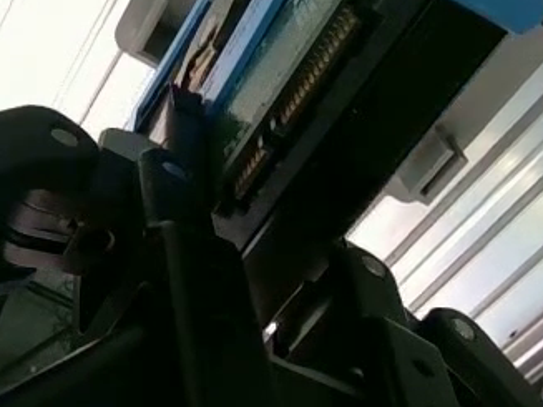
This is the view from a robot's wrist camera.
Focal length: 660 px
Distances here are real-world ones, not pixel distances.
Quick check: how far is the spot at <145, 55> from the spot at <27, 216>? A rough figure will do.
26 cm
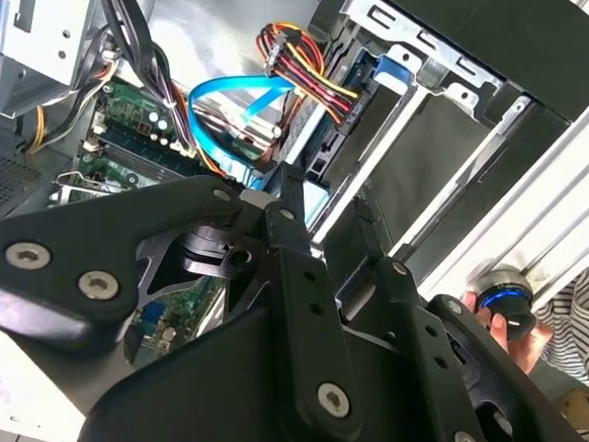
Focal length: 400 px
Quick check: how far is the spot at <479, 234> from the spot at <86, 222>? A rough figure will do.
43 cm
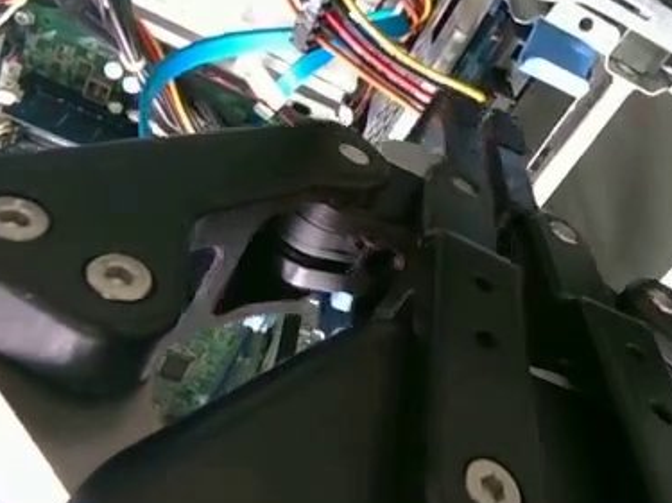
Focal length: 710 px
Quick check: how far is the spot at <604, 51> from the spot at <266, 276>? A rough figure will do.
10 cm
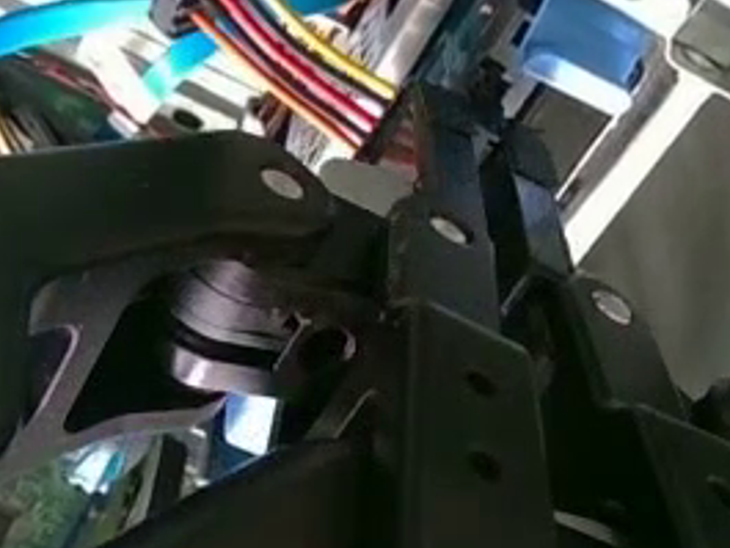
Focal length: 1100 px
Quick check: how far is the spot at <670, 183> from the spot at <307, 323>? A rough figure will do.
20 cm
